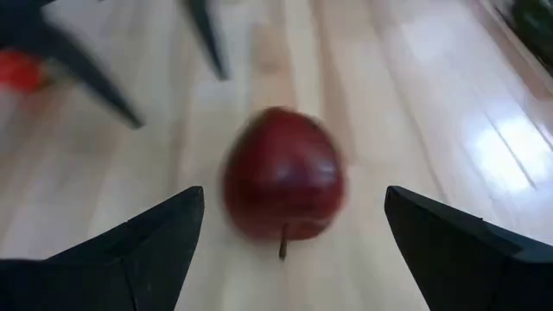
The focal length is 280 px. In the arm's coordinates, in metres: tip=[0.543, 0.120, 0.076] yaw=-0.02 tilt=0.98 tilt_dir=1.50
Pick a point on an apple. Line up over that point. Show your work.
Apple: at (284, 176)
Going straight down, the gripper lands at: (288, 237)
Gap right in the image ≈ -0.005 m
Gap up in the image ≈ 0.019 m
Image right, in the arm's axes = (cos(yaw), sin(yaw)) = (cos(-0.02), sin(-0.02)) = (1.000, -0.020)
Image up, in the arm's axes = (-sin(yaw), cos(yaw)) = (0.020, 1.000)
Move = gap right · image right + gap up · image up = -0.005 · (1.000, -0.020) + 0.019 · (0.020, 1.000) = (-0.005, 0.019) m
Goal = tip + move = (0.543, 0.120) + (-0.005, 0.019) = (0.538, 0.139) m
Distance to move = √((-0.005)² + 0.019²) = 0.01965 m
Lined up before the move (within 0.02 m)? 0.01965 < 0.02, so yes
